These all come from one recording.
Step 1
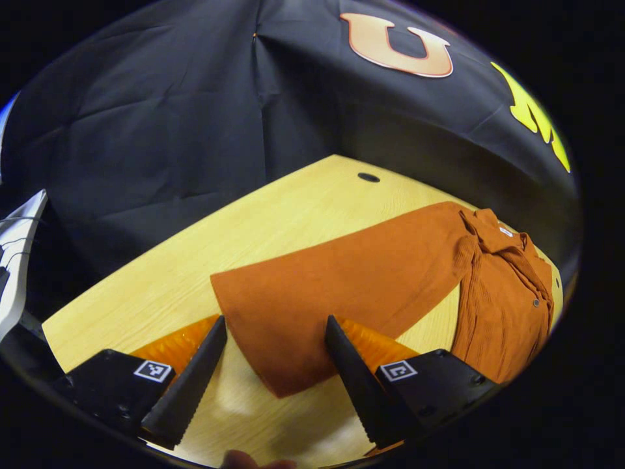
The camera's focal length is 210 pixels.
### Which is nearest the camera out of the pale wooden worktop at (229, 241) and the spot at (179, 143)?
The pale wooden worktop at (229, 241)

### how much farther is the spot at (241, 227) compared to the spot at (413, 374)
0.171 metres

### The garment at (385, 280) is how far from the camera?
0.193 metres

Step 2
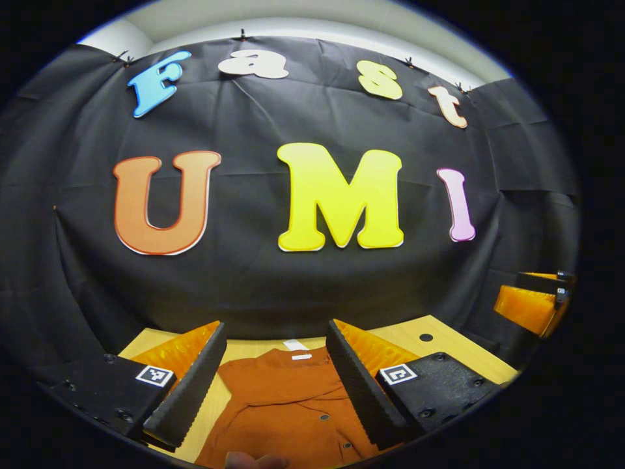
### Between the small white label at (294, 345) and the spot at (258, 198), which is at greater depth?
The small white label at (294, 345)

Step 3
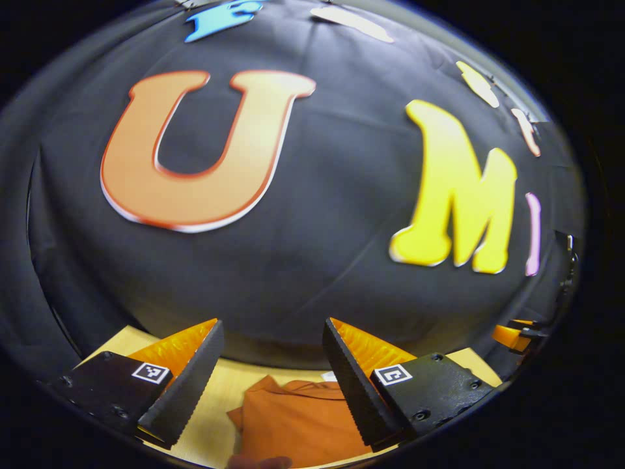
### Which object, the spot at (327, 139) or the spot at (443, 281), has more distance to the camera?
The spot at (443, 281)

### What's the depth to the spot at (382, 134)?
0.247 metres

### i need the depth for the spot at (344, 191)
0.243 metres

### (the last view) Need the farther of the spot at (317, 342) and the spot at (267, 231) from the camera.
The spot at (317, 342)

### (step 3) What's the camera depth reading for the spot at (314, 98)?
0.234 metres

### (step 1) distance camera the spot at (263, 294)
0.162 metres

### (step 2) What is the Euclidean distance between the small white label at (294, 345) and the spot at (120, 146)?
0.850 metres

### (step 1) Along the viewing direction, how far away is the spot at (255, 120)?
0.475 metres

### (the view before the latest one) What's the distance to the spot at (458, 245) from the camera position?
0.586 metres

